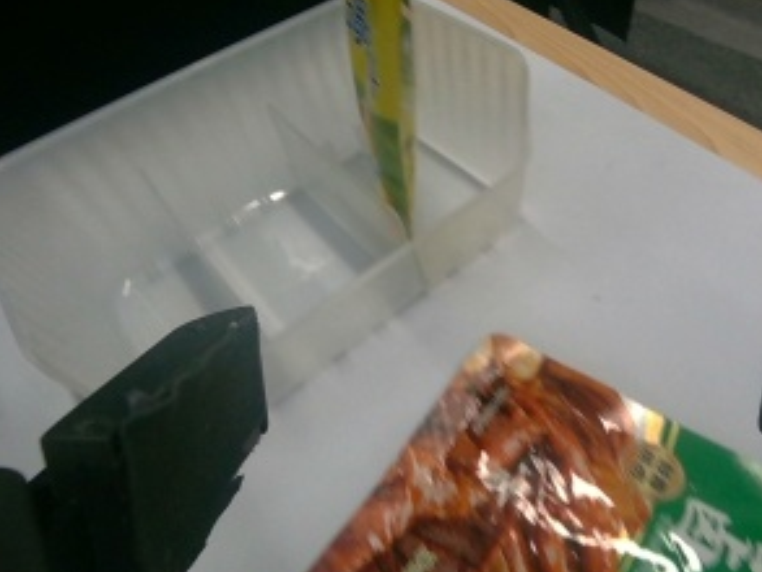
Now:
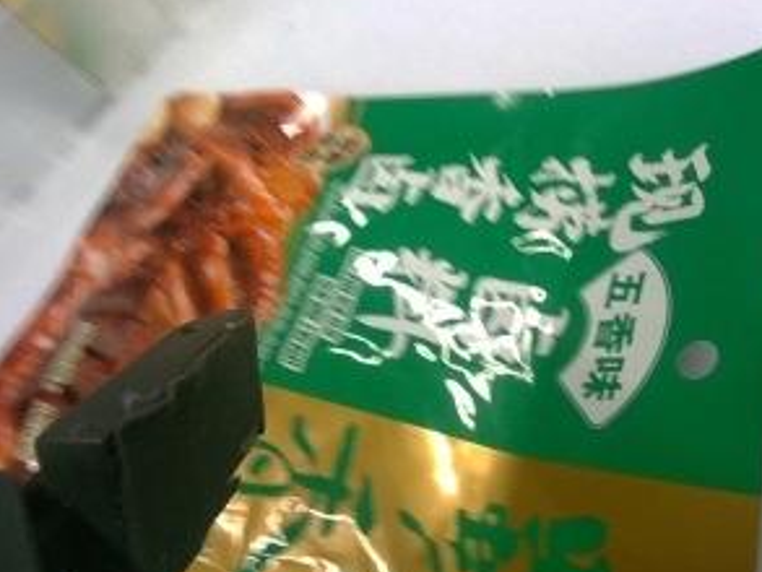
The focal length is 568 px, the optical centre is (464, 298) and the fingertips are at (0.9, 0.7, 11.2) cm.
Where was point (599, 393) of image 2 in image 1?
out of view
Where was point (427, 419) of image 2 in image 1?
out of view
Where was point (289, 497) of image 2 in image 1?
out of view
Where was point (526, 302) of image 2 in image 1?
out of view
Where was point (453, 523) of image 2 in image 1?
out of view
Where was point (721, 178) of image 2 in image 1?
out of view
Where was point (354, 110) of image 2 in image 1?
[669, 432]
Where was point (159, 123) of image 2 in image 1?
[484, 356]
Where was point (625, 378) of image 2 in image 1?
out of view
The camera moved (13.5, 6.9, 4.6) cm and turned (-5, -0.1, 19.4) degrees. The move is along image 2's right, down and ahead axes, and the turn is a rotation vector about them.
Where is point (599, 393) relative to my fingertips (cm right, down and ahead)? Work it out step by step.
Match in image 1: out of view, so can't triangulate
Estimated depth ≈ 12.0 cm
Right of the camera = (x − centre x) × depth ÷ focal length = (599 − 464) × 12.0 ÷ 568 = 2.9 cm
Down from the camera = (y − centre y) × depth ÷ focal length = (393 − 298) × 12.0 ÷ 568 = 2.0 cm
From the fingertips = (right, down, depth) − fingertips = (2.9, 2.0, 12.0) − (0.9, 0.7, 11.2) = (2.0, 1.3, 0.8) cm
Is that point where the fingertips would close? maybe
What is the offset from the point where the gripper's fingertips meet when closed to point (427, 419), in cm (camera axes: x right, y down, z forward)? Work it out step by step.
Match in image 1: out of view, so can't triangulate
Estimated depth ≈ 13.1 cm
Right of the camera = (x − centre x) × depth ÷ focal length = (427 − 464) × 13.1 ÷ 568 = -0.9 cm
Down from the camera = (y − centre y) × depth ÷ focal length = (419 − 298) × 13.1 ÷ 568 = 2.8 cm
From the fingertips = (right, down, depth) − fingertips = (-0.9, 2.8, 13.1) − (0.9, 0.7, 11.2) = (-1.8, 2.1, 1.9) cm
Is that point where the fingertips would close? no
